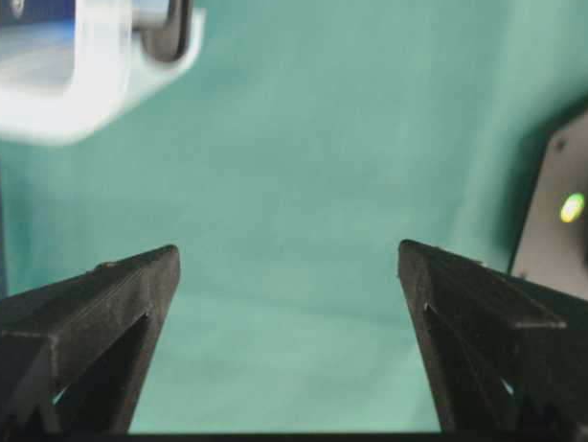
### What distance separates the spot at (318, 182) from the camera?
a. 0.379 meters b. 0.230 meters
a. 0.379 meters

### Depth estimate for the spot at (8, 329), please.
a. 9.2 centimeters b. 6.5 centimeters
a. 9.2 centimeters

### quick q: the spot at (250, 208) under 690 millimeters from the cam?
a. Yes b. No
a. Yes

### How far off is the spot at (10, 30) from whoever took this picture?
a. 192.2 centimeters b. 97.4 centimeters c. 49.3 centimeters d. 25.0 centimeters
d. 25.0 centimeters

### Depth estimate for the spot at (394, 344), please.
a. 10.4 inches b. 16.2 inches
b. 16.2 inches

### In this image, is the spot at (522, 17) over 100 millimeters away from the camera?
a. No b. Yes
b. Yes

